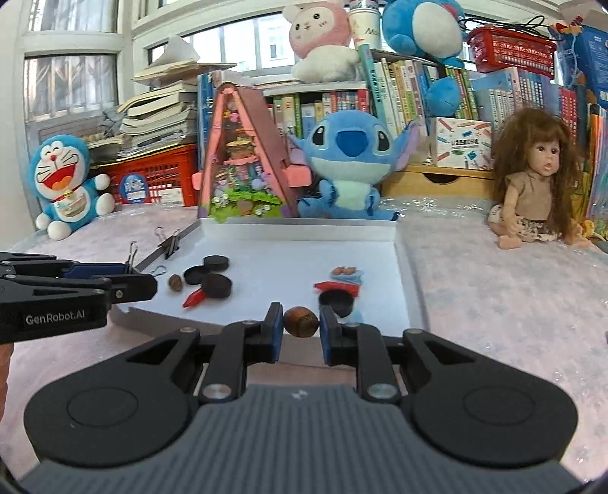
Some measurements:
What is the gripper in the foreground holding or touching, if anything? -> A small round brown object, like a nut
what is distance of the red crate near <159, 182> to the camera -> Its depth is about 593 mm.
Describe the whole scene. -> A black gripper reaches over a table with a pale covering, where a shallow white tray holds several small items, including round black pieces and red objects. Behind the tray are plush toys, a long-haired doll, a colorful toy house, and many books and papers. Windows line the back of the room, and part of another robotic gripper shows at the left.
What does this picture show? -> It shows a robot gripper working over a white tray of small objects on a table, with toys and books in the background.
